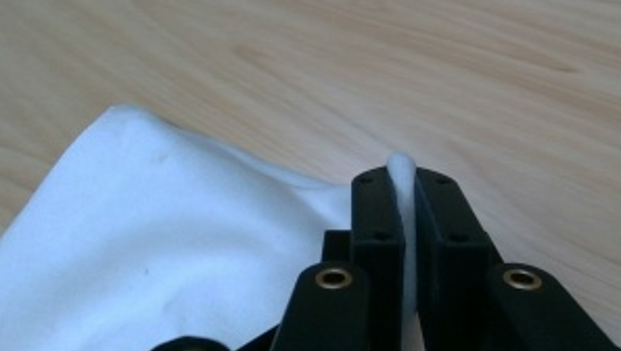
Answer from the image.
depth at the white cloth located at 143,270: 14 cm.
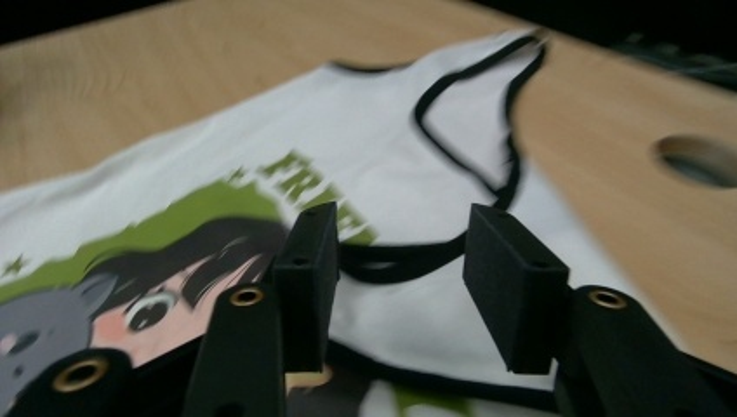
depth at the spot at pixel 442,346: 16 cm.
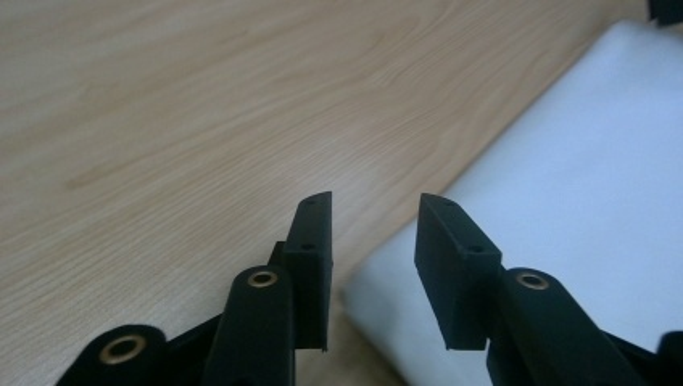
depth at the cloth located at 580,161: 18 cm.
